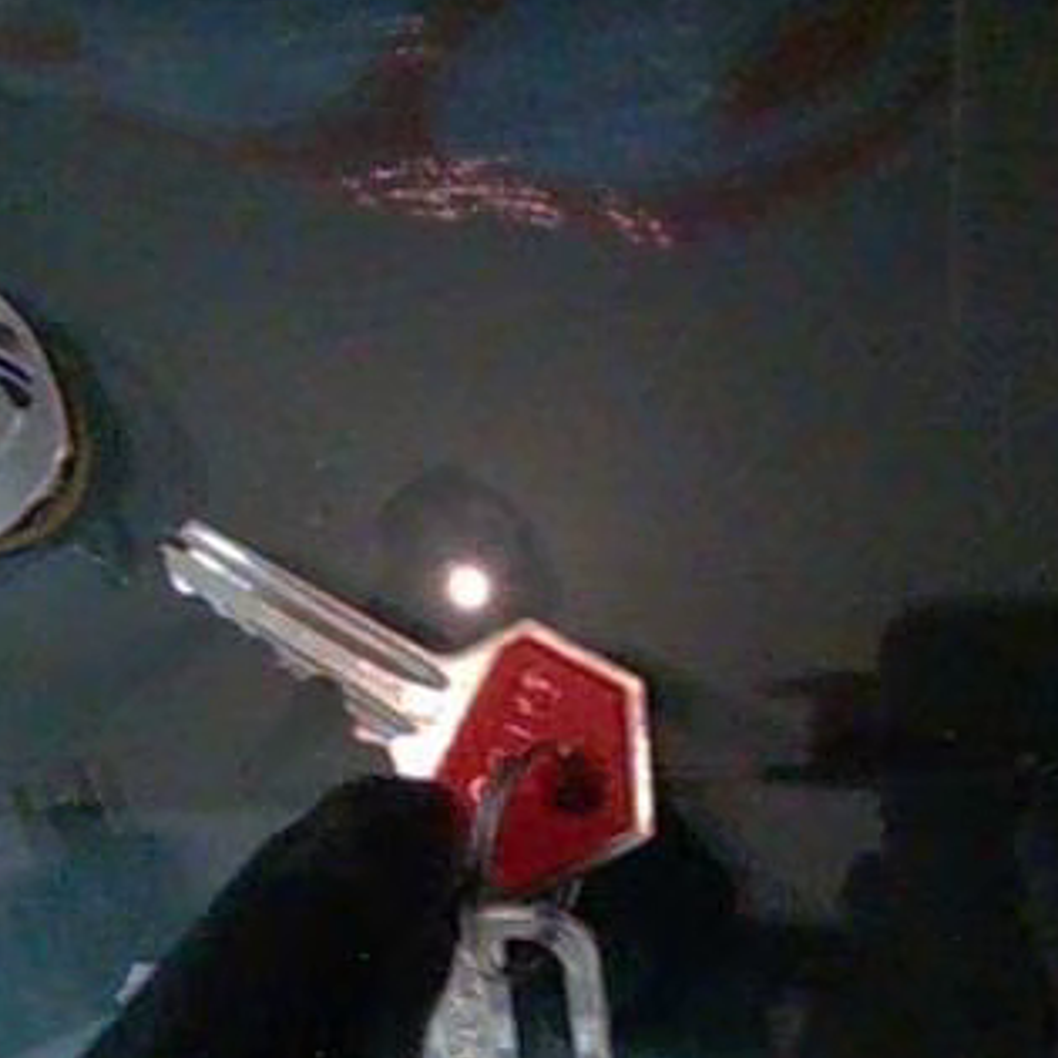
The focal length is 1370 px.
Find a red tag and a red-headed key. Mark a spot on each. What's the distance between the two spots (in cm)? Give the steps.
Red tag: at (582, 801), depth: about 11.9 cm
Red-headed key: at (515, 696), depth: about 12.2 cm
Gap across the image: about 1.1 cm
Depth gap = 12.2 - 11.9 = 0.3 cm
Straight-line distance = sqrt(gap across the image^2 + depth gap^2) = sqrt(1.1^2 + 0.3^2) = 1.1 cm
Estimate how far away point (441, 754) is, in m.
0.12
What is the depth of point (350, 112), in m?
0.13
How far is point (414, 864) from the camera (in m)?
0.09
